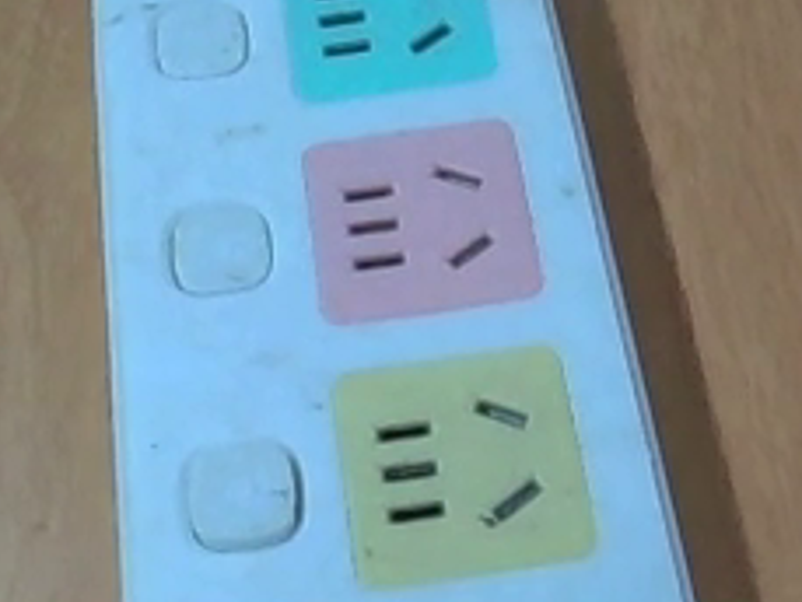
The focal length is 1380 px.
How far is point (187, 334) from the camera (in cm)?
20.8
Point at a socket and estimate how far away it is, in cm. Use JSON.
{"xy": [457, 449], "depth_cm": 19.8}
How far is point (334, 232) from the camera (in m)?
0.214
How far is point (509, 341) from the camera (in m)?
0.205
